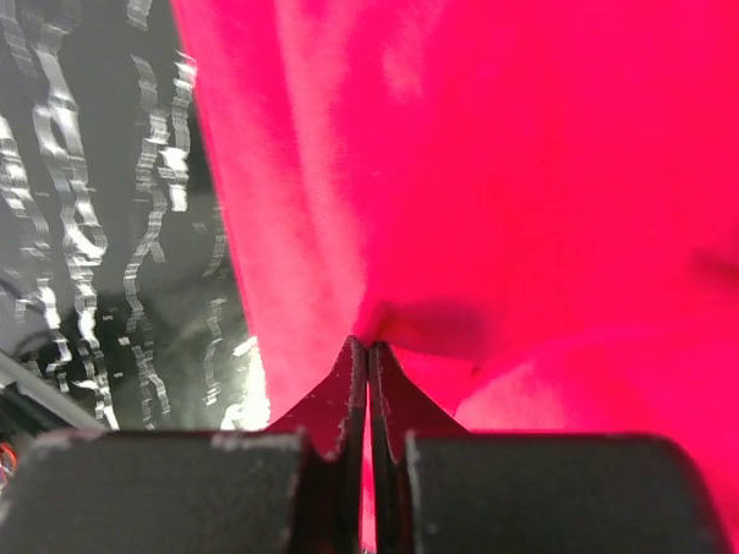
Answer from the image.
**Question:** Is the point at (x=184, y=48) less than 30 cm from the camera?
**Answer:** Yep.

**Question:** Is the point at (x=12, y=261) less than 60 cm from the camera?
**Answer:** Yep.

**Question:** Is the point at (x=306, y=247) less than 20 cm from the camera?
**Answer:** Yep.

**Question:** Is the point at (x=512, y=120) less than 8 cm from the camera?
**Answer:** Nope.

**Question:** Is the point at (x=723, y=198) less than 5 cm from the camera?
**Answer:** Nope.

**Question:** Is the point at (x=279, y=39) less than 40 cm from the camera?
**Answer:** Yep.

